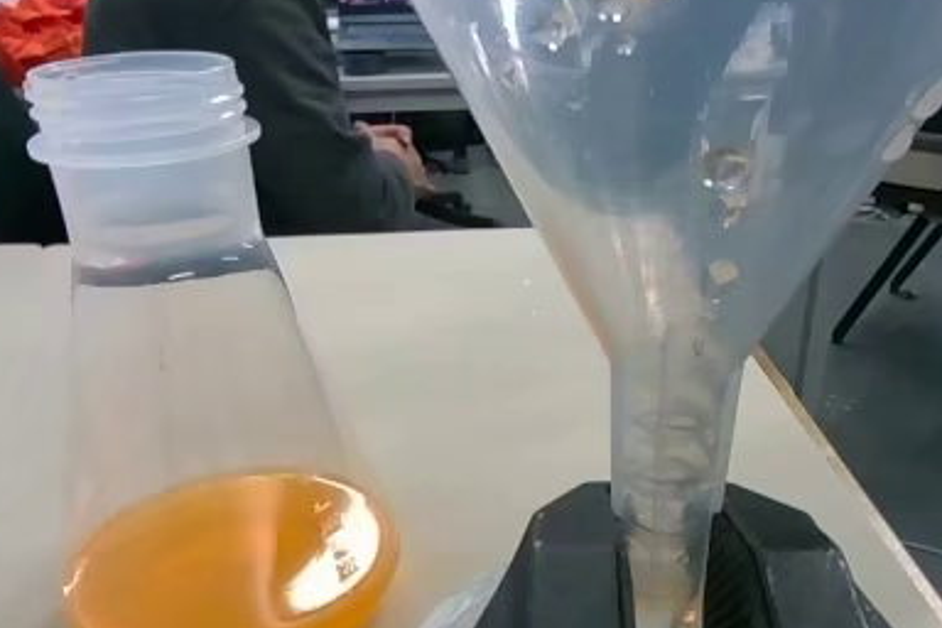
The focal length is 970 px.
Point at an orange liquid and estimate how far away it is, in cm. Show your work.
Position in the image: (239, 619)
Endpoints: (66, 593), (394, 570)
Apparent size = sqrt((394 - 66)^2 + (593 - 570)^2) = 329 px
Actual size ≈ 8.6 cm
Distance from the camera = focal length * actual size / apparent size = 970 * 8.6 / 329 = 25.4 cm
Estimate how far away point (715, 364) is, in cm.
8.4
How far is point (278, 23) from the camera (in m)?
0.864
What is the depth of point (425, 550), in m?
0.304
